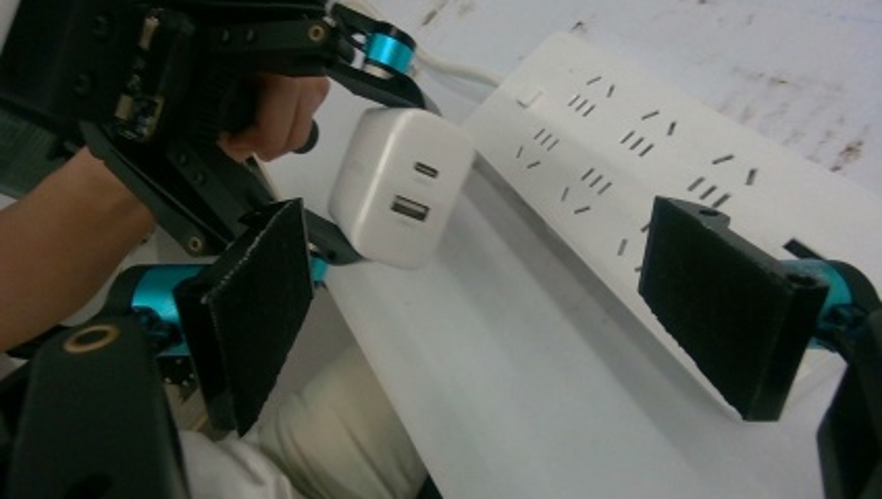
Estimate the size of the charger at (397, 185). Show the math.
Actual size ~ 4.8 cm
Edges: (366, 258), (428, 113)
Apparent size = sqrt((428 - 366)**2 + (258 - 113)**2) = 158 px
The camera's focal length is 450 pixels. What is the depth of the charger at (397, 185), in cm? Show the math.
Depth = focal length * actual size / apparent size = 450 * 4.8 / 158 = 13.7 cm
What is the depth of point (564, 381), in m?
0.217
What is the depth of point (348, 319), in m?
0.322
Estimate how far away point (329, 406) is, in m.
0.451
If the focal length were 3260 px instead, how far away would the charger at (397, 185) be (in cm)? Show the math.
Depth = focal length * actual size / apparent size = 3260 * 4.8 / 158 = 99.0 cm
